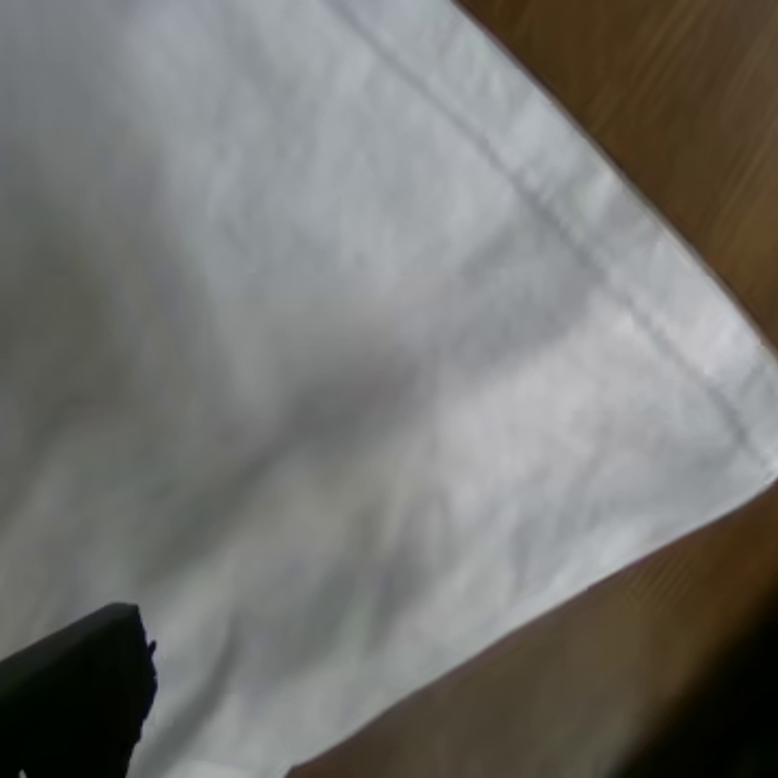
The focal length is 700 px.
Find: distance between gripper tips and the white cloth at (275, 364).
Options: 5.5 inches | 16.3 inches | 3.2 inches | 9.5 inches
5.5 inches
